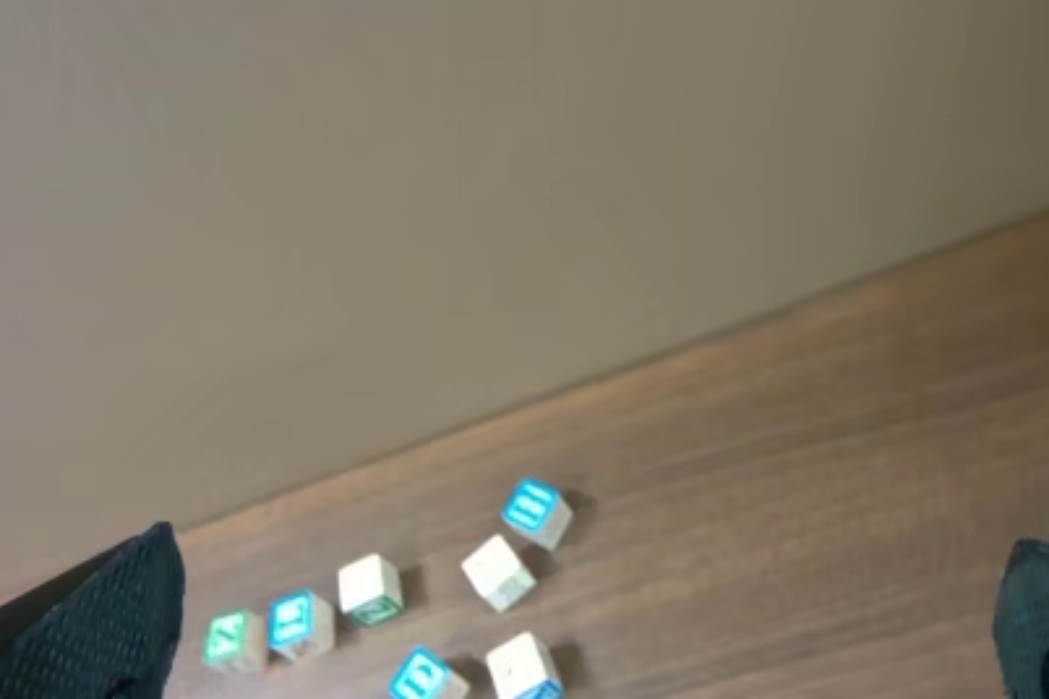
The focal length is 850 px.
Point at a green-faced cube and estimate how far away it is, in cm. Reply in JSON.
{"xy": [369, 580], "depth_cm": 56.1}
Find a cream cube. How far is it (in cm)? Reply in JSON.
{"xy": [502, 580], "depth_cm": 52.8}
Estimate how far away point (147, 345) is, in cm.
55.1
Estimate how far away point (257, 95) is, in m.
0.445
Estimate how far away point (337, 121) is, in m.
0.464
